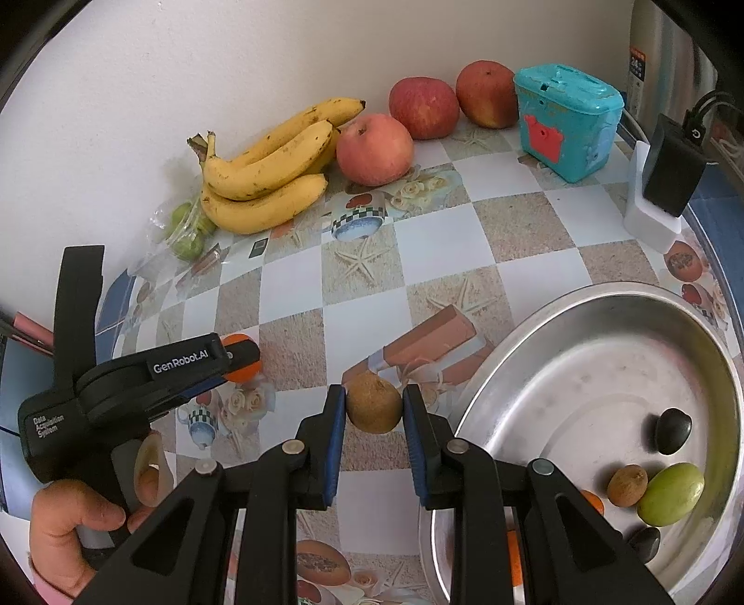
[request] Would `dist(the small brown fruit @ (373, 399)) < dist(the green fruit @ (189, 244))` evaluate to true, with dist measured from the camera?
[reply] yes
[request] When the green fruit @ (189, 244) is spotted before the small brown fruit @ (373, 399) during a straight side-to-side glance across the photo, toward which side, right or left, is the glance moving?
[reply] right
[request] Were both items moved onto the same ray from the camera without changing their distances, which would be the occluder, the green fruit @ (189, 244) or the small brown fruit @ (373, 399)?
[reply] the small brown fruit
